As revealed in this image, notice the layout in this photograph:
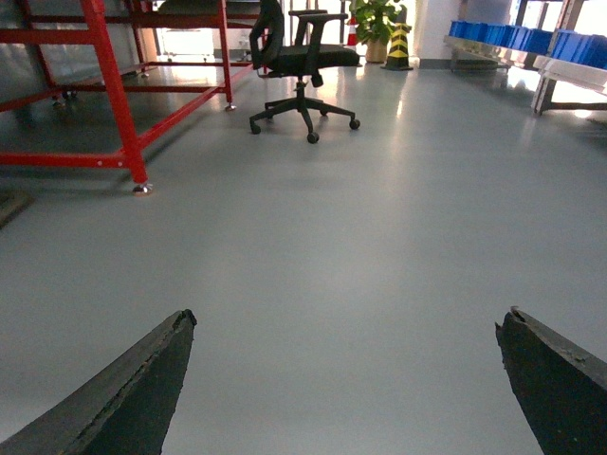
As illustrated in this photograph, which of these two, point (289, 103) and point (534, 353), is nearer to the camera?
point (534, 353)

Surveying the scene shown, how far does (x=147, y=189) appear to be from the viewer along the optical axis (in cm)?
152.6

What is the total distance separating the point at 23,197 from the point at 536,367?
69.37 inches

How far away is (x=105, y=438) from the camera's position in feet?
0.222

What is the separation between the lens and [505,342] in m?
0.098

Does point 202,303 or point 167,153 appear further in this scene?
point 167,153

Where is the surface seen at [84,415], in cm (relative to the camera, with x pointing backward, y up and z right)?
(-6.6, -3.1, -3.9)

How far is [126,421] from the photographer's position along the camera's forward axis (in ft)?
0.241

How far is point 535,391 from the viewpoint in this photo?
0.085 metres

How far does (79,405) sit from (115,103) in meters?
1.500

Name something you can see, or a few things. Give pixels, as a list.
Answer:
- yellow-and-black striped post (397,43)
- potted plant (377,17)

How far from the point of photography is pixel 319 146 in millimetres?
2017

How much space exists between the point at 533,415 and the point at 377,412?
2.278 feet

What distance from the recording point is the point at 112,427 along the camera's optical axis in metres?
0.069

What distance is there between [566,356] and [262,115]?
224.4cm

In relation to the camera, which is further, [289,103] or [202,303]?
[289,103]

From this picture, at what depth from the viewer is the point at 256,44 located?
6.645 feet

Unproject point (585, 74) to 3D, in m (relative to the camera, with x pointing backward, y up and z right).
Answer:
(-1.974, 0.850, 1.455)
